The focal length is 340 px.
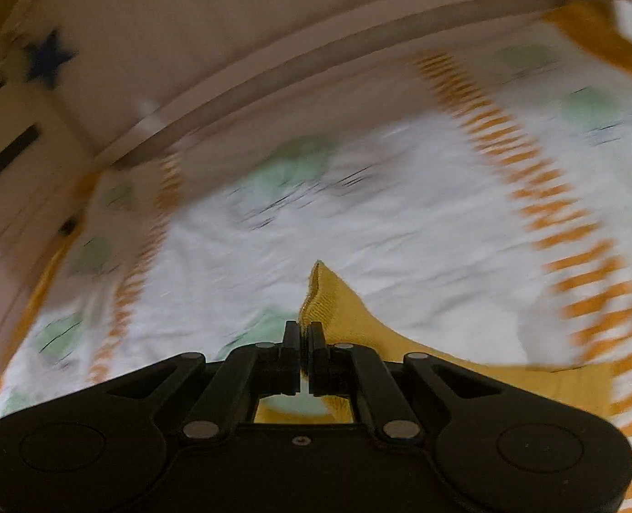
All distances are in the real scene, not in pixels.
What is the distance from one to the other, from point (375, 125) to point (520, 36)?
48.1cm

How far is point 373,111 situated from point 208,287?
0.519 meters

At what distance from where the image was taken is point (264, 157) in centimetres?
83.7

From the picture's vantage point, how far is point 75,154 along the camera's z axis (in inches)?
41.74

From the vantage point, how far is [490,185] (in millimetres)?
423

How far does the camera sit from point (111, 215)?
0.912 meters

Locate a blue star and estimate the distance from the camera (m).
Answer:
(48,57), 0.791 m

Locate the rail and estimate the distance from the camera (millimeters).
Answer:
(294, 45), 809 millimeters

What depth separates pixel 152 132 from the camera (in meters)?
1.035

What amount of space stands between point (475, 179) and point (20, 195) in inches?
51.82

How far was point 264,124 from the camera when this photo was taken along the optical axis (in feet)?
2.921

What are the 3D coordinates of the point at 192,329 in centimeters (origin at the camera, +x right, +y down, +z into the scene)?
(-21.0, 12.5, 54.6)

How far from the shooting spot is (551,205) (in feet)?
1.181

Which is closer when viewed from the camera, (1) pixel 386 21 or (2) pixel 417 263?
(2) pixel 417 263

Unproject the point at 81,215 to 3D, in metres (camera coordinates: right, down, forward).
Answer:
(-0.826, -0.142, 0.996)

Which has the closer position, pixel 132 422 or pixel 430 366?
pixel 132 422

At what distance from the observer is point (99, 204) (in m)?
0.939

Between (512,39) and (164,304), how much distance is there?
101.5 cm

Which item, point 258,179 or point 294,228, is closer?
point 294,228
